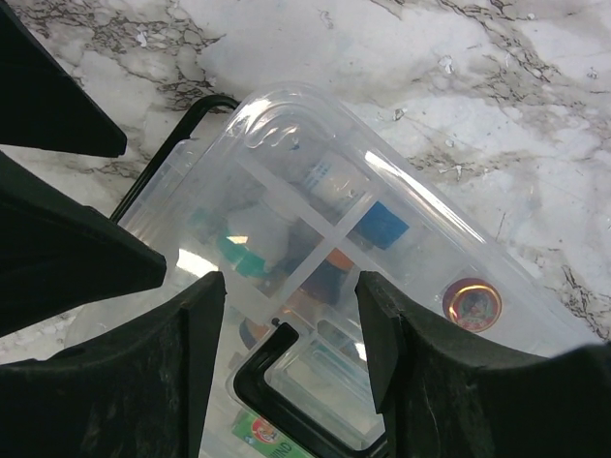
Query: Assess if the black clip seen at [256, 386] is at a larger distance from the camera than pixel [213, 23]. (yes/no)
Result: no
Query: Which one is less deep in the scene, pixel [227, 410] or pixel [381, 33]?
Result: pixel [227, 410]
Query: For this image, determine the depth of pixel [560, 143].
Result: 26.2 centimeters
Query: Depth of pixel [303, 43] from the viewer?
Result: 25.7 centimeters
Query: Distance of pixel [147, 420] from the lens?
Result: 7.5 centimeters
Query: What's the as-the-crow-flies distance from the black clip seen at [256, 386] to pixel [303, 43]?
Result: 21.6 centimeters
